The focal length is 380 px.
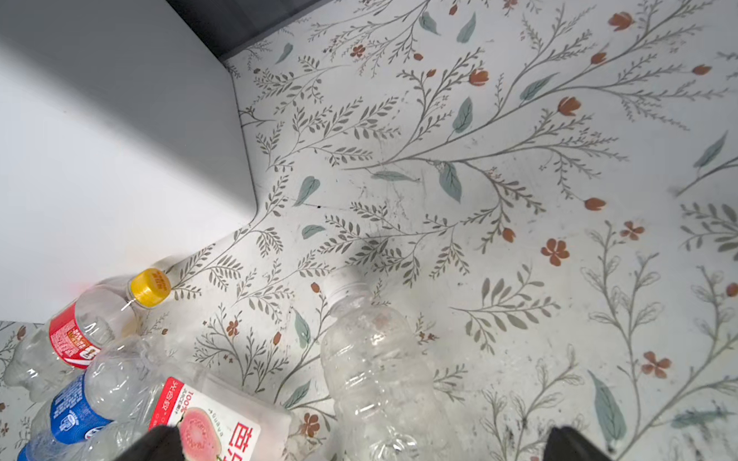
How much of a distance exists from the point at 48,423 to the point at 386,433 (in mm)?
287

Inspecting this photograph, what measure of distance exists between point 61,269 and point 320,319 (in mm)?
226

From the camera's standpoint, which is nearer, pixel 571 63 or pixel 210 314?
pixel 571 63

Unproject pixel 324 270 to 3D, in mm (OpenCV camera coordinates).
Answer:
(-38, 31, 313)

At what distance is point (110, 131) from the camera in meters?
0.222

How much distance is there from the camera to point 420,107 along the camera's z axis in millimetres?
327

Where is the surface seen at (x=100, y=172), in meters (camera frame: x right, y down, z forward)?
(-0.175, -0.035, 0.241)

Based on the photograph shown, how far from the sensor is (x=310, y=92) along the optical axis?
1.248ft

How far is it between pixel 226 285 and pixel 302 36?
26.3 cm

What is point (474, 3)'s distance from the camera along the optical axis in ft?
1.114

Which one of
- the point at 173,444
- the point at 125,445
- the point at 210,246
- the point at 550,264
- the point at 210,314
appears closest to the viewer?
the point at 173,444

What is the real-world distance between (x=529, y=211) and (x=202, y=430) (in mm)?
267

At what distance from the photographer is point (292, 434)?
11.00 inches

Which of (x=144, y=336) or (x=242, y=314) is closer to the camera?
(x=242, y=314)

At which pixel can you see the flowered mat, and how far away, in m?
[601,138], 0.264 m

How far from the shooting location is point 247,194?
1.130ft

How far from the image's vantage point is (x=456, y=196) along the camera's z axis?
290 millimetres

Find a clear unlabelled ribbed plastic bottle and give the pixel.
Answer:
(398, 428)

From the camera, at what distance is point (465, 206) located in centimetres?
28.5
